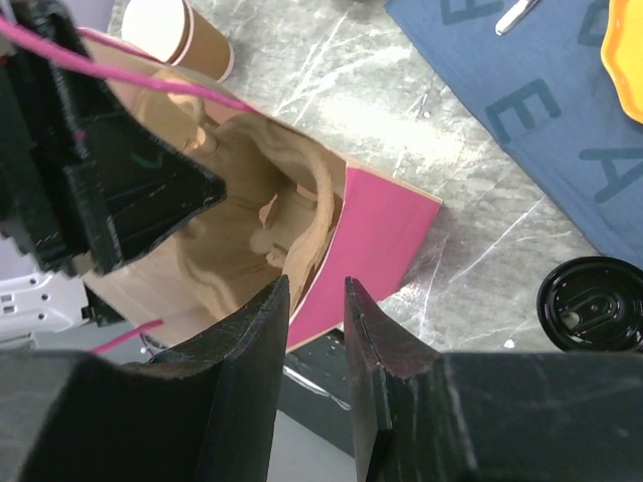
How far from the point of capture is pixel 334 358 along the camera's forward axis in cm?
45.9

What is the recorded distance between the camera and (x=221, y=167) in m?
0.227

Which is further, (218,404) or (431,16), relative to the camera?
(431,16)

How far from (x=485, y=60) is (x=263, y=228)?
0.288m

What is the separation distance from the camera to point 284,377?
1.589 feet

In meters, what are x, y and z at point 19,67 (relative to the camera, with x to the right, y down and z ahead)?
(-0.104, -0.058, 0.132)

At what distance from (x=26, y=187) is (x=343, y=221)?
12.4 centimetres

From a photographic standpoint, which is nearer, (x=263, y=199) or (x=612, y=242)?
(x=263, y=199)

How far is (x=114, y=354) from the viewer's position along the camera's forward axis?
1.997ft

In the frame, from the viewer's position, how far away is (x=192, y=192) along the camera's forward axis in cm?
20.6

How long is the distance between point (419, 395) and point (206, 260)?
208 mm

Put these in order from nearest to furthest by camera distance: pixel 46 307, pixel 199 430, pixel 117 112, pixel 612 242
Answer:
pixel 199 430 < pixel 117 112 < pixel 612 242 < pixel 46 307

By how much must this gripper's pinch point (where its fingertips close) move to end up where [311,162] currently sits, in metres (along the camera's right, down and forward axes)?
(-0.003, -0.053, 0.030)

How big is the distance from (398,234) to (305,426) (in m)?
0.299

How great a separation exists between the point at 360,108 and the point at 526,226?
0.213 m

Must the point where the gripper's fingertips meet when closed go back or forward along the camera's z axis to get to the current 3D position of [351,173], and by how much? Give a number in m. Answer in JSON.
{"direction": "forward", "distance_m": 0.026}

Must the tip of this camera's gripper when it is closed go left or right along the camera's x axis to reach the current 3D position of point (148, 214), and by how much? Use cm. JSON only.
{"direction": "left", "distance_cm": 8.0}

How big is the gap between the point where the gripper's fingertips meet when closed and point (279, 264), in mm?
92

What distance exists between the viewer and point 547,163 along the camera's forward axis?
0.363 meters

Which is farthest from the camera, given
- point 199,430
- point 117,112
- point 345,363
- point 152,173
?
point 345,363

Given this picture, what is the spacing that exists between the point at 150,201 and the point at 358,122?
30.2 centimetres

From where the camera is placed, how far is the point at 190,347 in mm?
82

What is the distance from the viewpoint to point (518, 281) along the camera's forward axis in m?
0.379

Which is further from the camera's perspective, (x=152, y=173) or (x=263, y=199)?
(x=263, y=199)

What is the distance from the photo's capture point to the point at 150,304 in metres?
0.228

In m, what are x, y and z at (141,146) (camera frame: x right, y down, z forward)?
(-0.083, -0.041, 0.173)

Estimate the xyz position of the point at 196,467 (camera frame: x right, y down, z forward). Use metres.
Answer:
(-0.021, 0.035, 0.061)
